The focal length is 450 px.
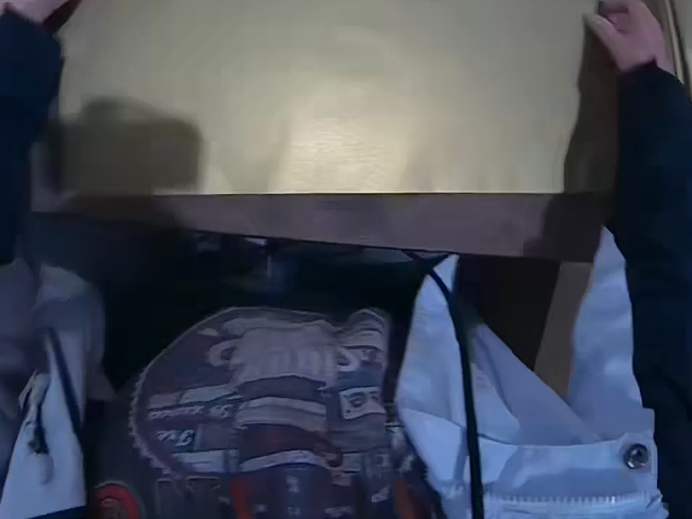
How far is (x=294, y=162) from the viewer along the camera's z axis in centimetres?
32.1

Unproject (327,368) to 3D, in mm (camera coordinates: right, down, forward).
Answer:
(-8, 56, 224)

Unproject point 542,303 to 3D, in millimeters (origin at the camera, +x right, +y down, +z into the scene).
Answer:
(275, 67, 580)

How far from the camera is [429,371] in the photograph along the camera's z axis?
239mm

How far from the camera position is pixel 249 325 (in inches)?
11.07

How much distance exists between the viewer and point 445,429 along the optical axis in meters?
0.195

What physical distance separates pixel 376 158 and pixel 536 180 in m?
0.152

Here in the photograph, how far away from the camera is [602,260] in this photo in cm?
33.0

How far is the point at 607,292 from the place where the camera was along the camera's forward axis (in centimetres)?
30.6

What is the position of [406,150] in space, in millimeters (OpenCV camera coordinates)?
(48, -84, 340)

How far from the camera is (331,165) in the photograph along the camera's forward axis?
328 mm

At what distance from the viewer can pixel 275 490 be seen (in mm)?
170

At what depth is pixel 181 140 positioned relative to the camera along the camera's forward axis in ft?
0.974
